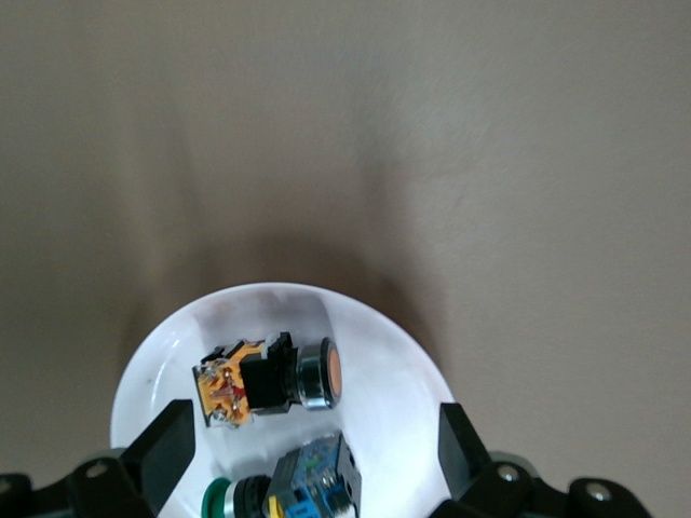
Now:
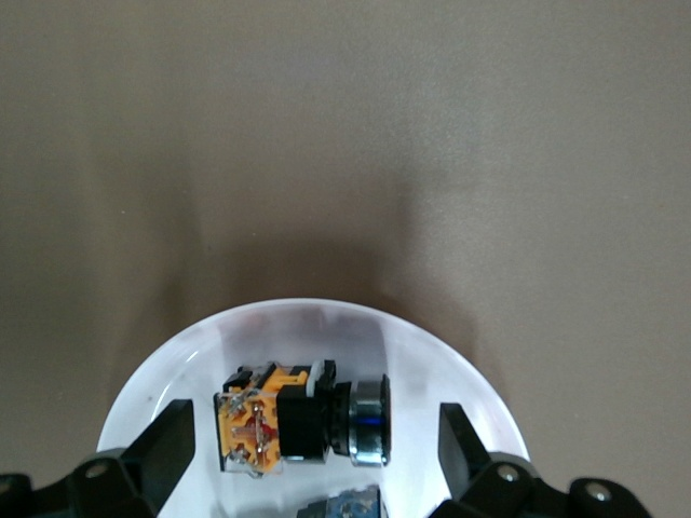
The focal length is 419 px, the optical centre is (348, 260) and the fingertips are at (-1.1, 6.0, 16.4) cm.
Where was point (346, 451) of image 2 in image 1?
[298, 399]
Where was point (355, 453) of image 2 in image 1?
[305, 400]
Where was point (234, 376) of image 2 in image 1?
[211, 353]
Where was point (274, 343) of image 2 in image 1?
[241, 324]
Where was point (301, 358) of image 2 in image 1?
[263, 333]
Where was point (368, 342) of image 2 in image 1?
[317, 315]
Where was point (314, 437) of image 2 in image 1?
[273, 391]
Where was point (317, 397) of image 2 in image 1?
[270, 359]
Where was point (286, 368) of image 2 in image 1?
[252, 343]
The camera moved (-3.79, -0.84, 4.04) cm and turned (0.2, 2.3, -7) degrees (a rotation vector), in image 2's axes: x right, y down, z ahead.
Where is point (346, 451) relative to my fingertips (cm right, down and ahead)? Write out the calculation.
Match in image 1: (298, 399)
Lens distortion: small
Without the rotation = (298, 399) rotated by (-0.2, -2.3, 7) degrees = (264, 393)
Parallax in x = 264 − 346 = -82 px
Pixels from centre = 264 − 348 = -84 px
Depth = (focal length × move right − pixels from centre × move ahead) ÷ parallax = (419 × (-3.79) − (-84) × 4.04) ÷ (-82) = (-1588.01 − (-339.36)) ÷ (-82) = -1248.65 ÷ (-82) = 15.2 cm
Right of the camera = (x − centre x) × depth ÷ focal length = (346 − 348) × 15.2 ÷ 419 = -0.1 cm
Down from the camera = (y − centre y) × depth ÷ focal length = (451 − 260) × 15.2 ÷ 419 = 6.9 cm
Offset = (right, down, depth) − fingertips = (-0.1, 6.9, 15.2) − (-1.1, 6.0, 16.4) = (1.0, 0.9, -1.2) cm
Between the fingers? yes
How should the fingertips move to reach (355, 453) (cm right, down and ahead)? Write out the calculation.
Match in image 1: (305, 400)
Lens distortion: small
Without the rotation = (305, 400) rotated by (-0.2, -2.3, 7) degrees = (271, 395)
Parallax in x = 271 − 355 = -84 px
Pixels from centre = 271 − 348 = -77 px
Depth = (focal length × move right − pixels from centre × move ahead) ÷ parallax = (419 × (-3.79) − (-77) × 4.04) ÷ (-84) = (-1588.01 − (-311.08)) ÷ (-84) = -1276.93 ÷ (-84) = 15.2 cm
Right of the camera = (x − centre x) × depth ÷ focal length = (355 − 348) × 15.2 ÷ 419 = 0.3 cm
Down from the camera = (y − centre y) × depth ÷ focal length = (453 − 260) × 15.2 ÷ 419 = 7.0 cm
Offset = (right, down, depth) − fingertips = (0.3, 7.0, 15.2) − (-1.1, 6.0, 16.4) = (1.4, 1.0, -1.2) cm
Between the fingers? yes
